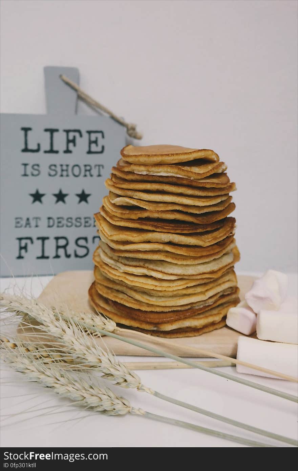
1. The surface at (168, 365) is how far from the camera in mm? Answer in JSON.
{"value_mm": 364}
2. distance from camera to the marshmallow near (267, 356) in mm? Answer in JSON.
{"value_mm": 348}
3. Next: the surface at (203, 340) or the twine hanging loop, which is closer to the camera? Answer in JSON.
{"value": "surface at (203, 340)"}
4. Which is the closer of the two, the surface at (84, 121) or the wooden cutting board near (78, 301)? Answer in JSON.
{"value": "wooden cutting board near (78, 301)"}
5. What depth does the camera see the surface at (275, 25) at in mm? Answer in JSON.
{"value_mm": 547}
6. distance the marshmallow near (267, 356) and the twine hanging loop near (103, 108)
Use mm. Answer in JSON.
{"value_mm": 285}
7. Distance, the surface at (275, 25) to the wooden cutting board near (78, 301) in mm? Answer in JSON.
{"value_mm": 316}
